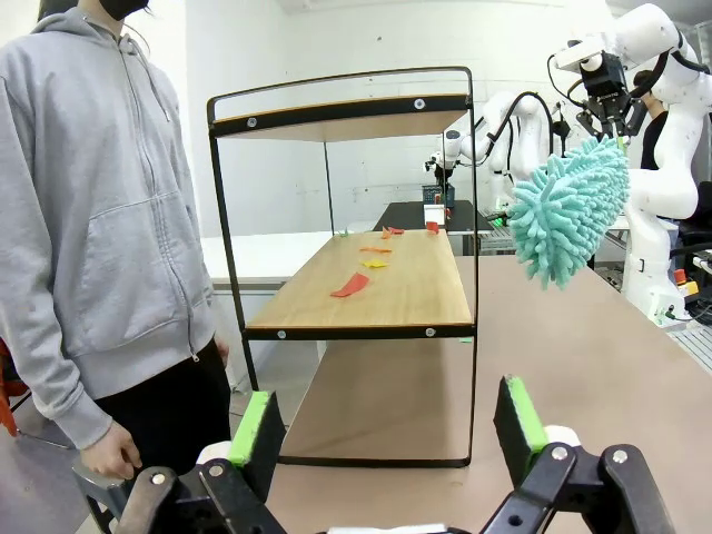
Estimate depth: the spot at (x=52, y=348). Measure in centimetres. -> 37.5 centimetres.
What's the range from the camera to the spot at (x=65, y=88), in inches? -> 15.1 inches.
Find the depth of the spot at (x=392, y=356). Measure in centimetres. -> 59.8 centimetres.
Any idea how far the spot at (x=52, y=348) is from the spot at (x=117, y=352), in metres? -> 0.118 metres.
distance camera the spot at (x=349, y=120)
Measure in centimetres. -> 28.8 centimetres.
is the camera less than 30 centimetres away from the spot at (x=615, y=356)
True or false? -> False.
